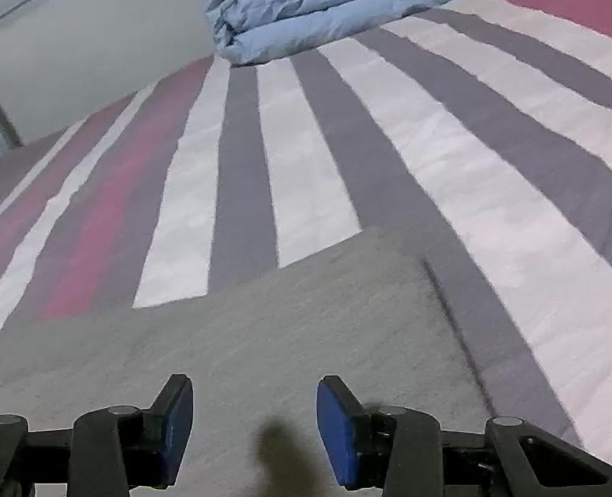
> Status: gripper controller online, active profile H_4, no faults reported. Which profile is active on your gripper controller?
Profile H_4
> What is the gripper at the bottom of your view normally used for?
It is normally used for grasping and holding objects so they can be moved.
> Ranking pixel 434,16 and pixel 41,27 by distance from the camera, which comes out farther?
pixel 41,27
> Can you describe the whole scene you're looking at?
I see a surface covered in striped fabric with grey, white and pinkish bands, with a plain grey cloth lying on it nearest to me. A folded light blue fabric item rests at the far side, near a pale wall. Two dark gripper fingers with blue inner faces reach in from the bottom of the view.
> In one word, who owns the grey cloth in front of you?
Unknown
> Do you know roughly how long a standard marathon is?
About 42.2 kilometres
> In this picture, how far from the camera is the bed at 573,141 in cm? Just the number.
30.2
